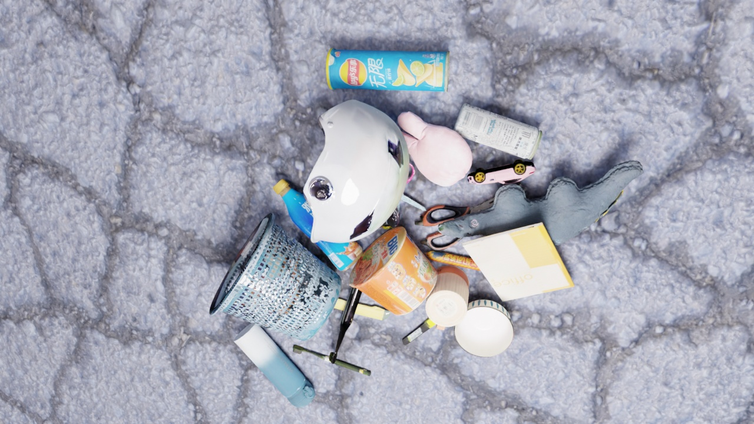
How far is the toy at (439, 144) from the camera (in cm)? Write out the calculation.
Edge pixels: (398, 124), (472, 155)
Actual span ≈ 14.6 cm
Apparent span = √((472 − 398)² + (155 − 124)²) = 80 px
Focal length ≈ 540 px
Depth = focal length × actual span ÷ apparent span = 540 × 14.6 ÷ 80 = 98.5 cm
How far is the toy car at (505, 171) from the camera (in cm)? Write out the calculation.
Edge pixels: (468, 182), (535, 167)
Actual span ≈ 12.4 cm
Apparent span = √((535 − 468)² + (182 − 167)²) = 69 px
Depth = focal length × actual span ÷ apparent span = 540 × 12.4 ÷ 69 = 97.0 cm
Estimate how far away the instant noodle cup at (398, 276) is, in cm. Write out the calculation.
Edge pixels: (404, 228), (362, 292)
Actual span ≈ 14.9 cm
Apparent span = √((404 − 362)² + (292 − 228)²) = 77 px
Depth = focal length × actual span ÷ apparent span = 540 × 14.9 ÷ 77 = 104.5 cm
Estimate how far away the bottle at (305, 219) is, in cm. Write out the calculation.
Edge pixels: (275, 184), (355, 263)
Actual span ≈ 22.4 cm
Apparent span = √((355 − 275)² + (263 − 184)²) = 112 px
Depth = focal length × actual span ÷ apparent span = 540 × 22.4 ÷ 112 = 108.0 cm
